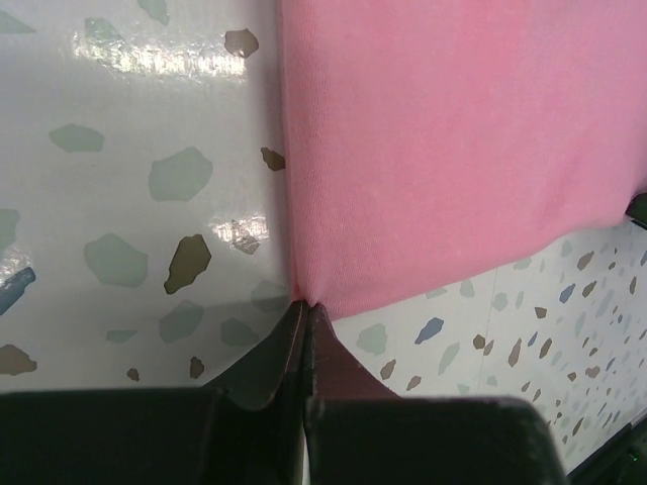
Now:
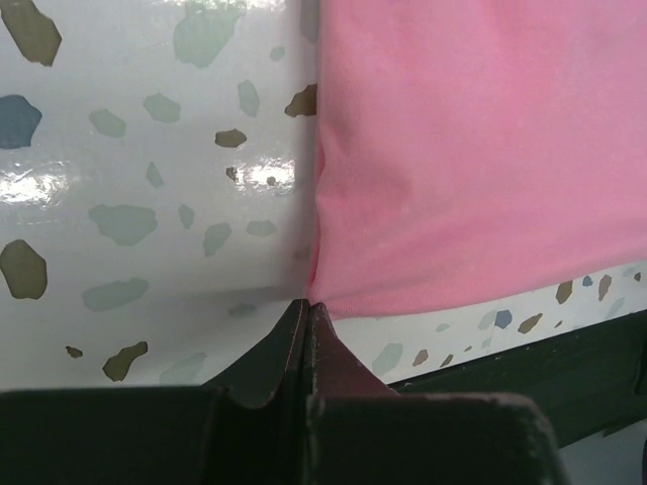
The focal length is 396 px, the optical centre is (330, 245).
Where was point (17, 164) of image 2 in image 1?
out of view
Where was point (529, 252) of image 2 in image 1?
out of view
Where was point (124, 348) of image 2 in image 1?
out of view
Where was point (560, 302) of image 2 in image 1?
out of view
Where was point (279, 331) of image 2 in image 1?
on the gripper
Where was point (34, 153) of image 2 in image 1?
out of view
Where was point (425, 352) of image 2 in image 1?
out of view
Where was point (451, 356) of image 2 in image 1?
out of view
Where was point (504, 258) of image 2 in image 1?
out of view
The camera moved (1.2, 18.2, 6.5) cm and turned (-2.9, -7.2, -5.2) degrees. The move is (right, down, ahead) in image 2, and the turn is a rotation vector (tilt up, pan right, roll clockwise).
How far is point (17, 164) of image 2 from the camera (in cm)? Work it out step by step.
In image 1: out of view, so can't triangulate
Estimated depth ≈ 11.2 cm
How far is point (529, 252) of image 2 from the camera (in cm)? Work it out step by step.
In image 1: out of view, so can't triangulate
Estimated depth ≈ 19.2 cm
